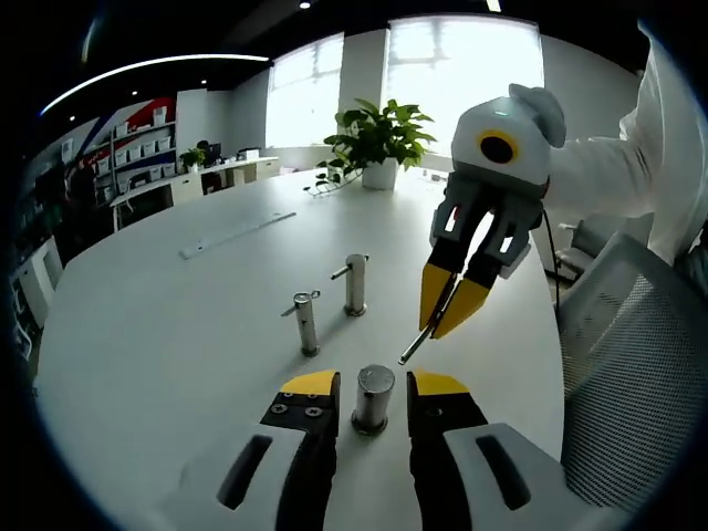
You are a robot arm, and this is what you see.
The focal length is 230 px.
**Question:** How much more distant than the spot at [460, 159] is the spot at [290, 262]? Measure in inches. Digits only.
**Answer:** 7.5

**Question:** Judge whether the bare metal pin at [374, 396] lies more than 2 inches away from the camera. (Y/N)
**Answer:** Y

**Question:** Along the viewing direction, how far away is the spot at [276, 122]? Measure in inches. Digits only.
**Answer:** 126.8

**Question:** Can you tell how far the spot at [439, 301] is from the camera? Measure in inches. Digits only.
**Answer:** 6.1

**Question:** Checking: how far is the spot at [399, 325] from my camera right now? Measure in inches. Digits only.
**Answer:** 9.6

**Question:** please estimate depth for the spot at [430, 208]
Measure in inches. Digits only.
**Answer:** 26.4

